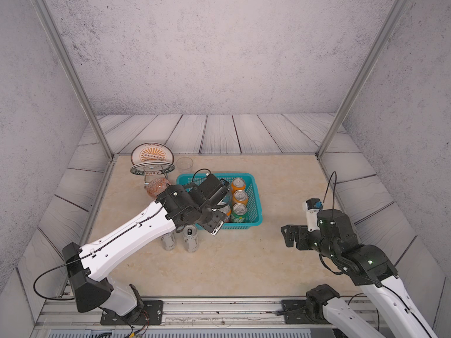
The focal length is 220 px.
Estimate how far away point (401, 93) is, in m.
0.76
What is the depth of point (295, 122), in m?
1.11
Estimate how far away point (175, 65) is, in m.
0.91
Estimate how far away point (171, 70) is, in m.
0.92
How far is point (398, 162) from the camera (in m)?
0.77
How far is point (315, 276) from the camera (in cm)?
82.7
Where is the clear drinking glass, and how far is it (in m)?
(185, 164), 1.135 m
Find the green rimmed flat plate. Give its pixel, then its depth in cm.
(151, 168), 99.7 cm
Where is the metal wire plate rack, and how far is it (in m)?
(163, 173), 1.073 m
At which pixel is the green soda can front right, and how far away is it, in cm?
(239, 212), 87.5 cm
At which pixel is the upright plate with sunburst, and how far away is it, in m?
(147, 152), 1.031 m
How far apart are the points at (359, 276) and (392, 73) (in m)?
0.74
